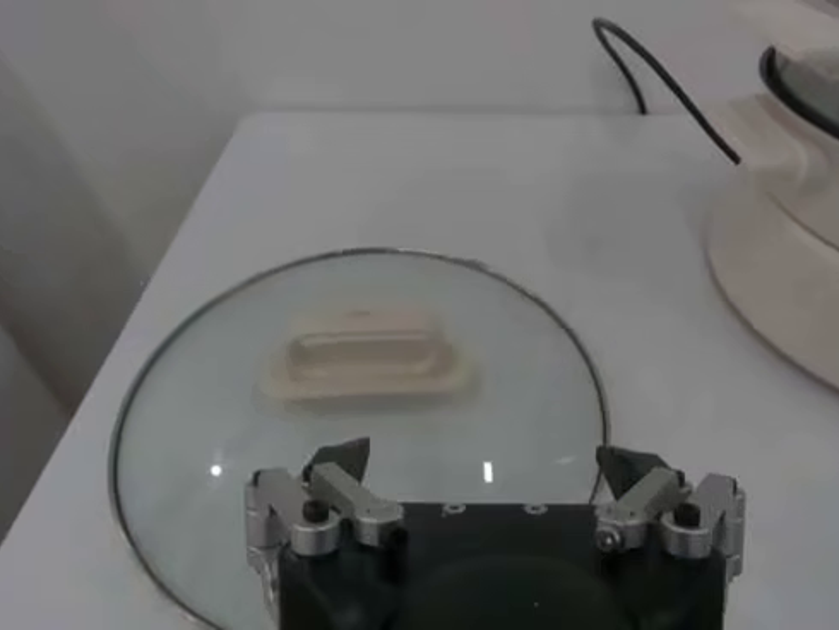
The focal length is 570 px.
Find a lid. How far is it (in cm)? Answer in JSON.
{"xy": [389, 346], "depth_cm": 31.4}
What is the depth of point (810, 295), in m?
0.351
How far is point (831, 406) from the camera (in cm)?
36.1
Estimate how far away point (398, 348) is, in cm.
31.5
